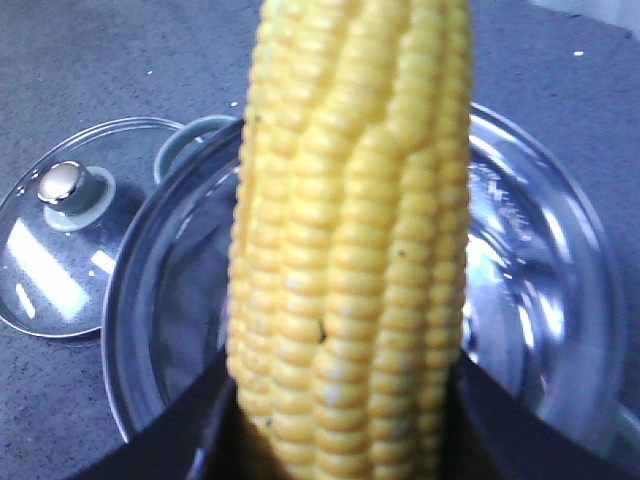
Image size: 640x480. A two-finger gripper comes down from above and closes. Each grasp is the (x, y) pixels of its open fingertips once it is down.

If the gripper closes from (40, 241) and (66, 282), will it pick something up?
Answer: No

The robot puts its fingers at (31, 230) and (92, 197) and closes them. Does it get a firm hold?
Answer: No

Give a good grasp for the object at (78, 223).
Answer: [[66, 236], [112, 167]]

